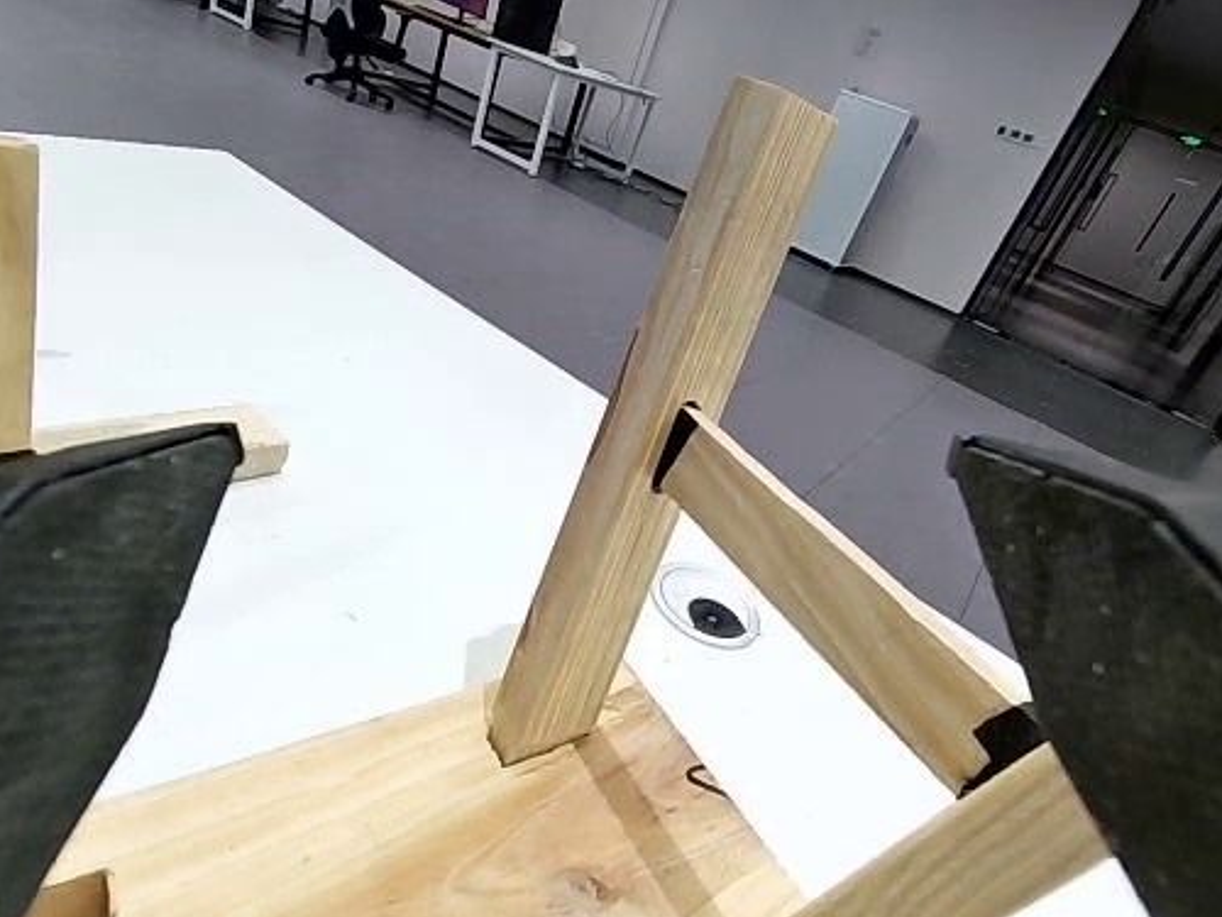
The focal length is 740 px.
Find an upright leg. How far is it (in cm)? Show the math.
Pixel: (661, 419)
Endpoints: (534, 755), (788, 90)
Apparent size = √((788 − 534)² + (755 − 90)²) = 712 px
Physical size ≈ 21.2 cm
Depth = focal length × physical size ÷ apparent size = 740 × 21.2 ÷ 712 = 22.0 cm
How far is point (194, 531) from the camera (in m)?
0.084
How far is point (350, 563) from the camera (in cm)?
31.7
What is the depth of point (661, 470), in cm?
22.1
